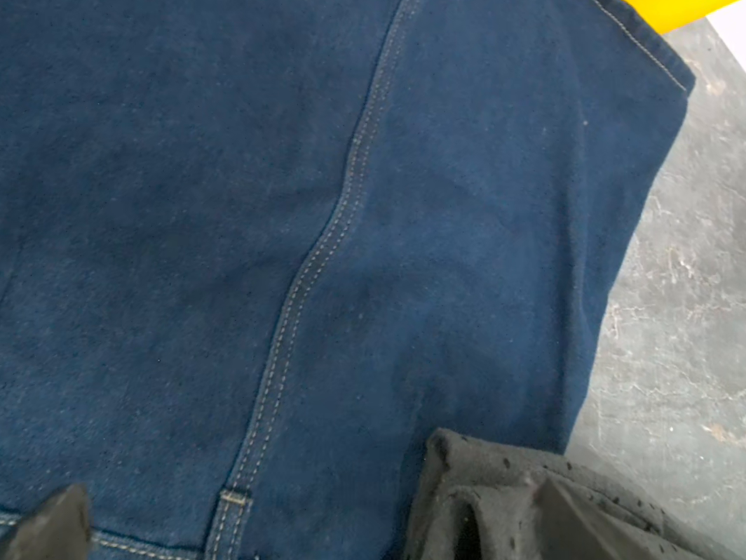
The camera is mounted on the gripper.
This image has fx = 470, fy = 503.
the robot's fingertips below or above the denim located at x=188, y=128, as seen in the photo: below
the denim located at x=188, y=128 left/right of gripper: left
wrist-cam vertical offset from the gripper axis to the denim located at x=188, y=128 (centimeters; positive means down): -3.5
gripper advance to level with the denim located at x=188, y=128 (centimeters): 13.1
